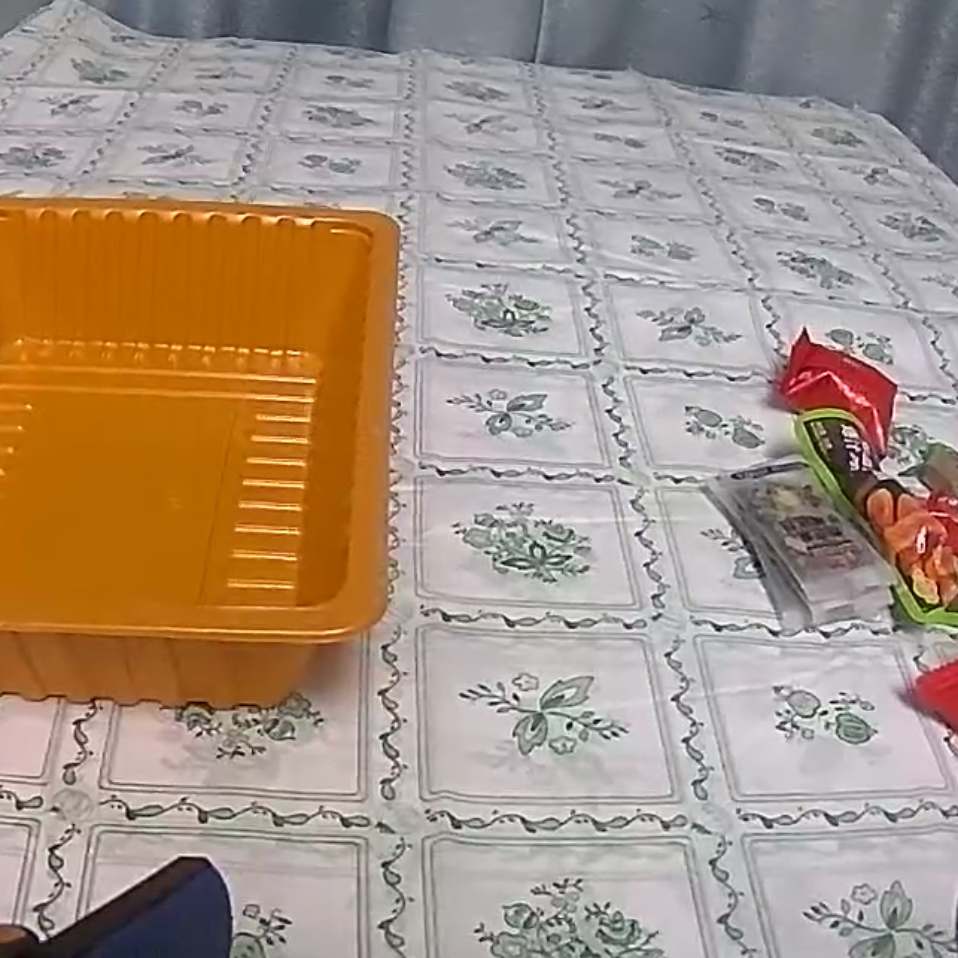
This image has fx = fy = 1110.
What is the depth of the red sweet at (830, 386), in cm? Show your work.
Actual size ≈ 5.9 cm
Endpoints: (786, 361), (890, 420)
Apparent size = √((890 - 786)² + (420 - 361)²) = 120 px
Distance = focal length × actual size / apparent size = 1110 × 5.9 / 120 = 54.6 cm
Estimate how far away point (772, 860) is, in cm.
34.9
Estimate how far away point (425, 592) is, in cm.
40.9
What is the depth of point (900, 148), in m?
0.893
